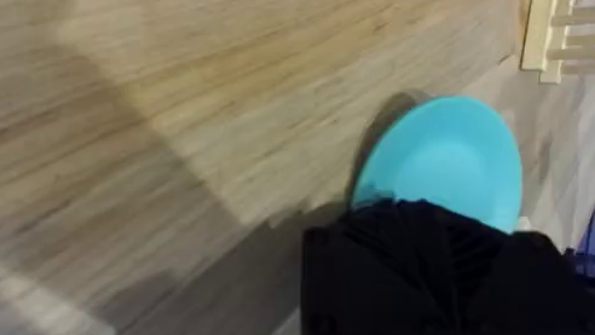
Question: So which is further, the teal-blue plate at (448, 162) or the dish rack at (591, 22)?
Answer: The dish rack.

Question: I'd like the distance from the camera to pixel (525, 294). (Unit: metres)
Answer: 0.136 metres.

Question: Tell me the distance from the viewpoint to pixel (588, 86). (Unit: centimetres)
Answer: 62.2 centimetres.

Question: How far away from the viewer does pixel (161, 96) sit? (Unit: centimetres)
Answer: 11.9 centimetres.

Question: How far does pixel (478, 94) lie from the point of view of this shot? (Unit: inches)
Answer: 11.8 inches.

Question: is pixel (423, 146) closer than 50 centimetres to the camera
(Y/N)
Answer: Y.

